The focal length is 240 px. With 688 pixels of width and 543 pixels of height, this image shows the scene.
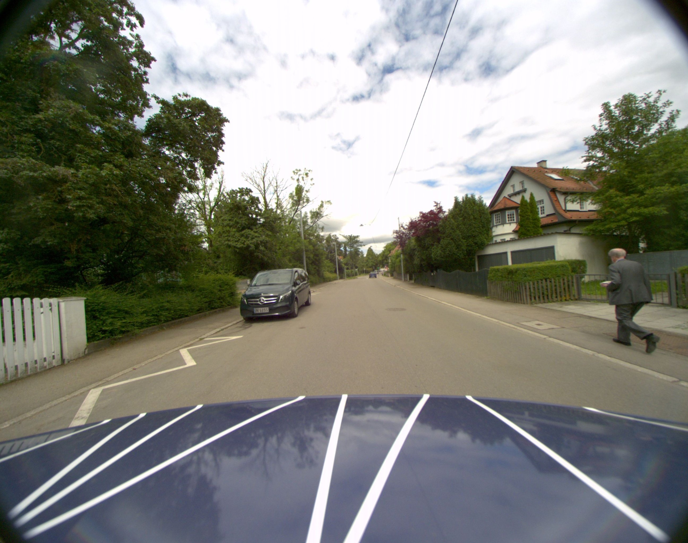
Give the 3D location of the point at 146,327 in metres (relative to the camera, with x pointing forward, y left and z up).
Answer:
(7.19, 5.90, -1.58)

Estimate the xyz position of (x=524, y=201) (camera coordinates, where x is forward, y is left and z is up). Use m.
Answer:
(19.00, -14.10, 5.69)

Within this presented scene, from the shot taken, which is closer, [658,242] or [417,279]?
[658,242]

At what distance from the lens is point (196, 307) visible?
9.48m

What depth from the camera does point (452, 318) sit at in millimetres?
7925

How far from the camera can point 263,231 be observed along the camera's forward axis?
20.4 meters

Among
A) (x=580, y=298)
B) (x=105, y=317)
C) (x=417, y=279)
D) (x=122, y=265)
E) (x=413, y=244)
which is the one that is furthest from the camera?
(x=417, y=279)

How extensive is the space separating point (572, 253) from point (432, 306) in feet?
26.8

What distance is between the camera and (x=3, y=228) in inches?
205

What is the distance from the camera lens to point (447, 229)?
1557cm

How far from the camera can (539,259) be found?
12985 mm

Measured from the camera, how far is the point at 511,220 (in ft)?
87.3

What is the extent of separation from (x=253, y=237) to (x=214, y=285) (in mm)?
8977

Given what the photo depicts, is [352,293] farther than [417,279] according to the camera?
No

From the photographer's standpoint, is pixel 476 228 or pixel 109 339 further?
pixel 476 228

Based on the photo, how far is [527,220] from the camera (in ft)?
61.9

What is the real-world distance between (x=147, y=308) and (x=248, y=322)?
296cm

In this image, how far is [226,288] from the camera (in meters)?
11.5

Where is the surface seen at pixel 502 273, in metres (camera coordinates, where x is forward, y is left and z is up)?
(9.67, -6.30, 0.04)

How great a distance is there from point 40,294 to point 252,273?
50.3 feet

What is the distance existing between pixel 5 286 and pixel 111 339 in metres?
2.46

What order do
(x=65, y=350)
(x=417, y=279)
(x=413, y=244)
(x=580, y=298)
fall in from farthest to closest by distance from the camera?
(x=417, y=279) > (x=413, y=244) > (x=580, y=298) > (x=65, y=350)

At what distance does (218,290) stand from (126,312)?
4.82m
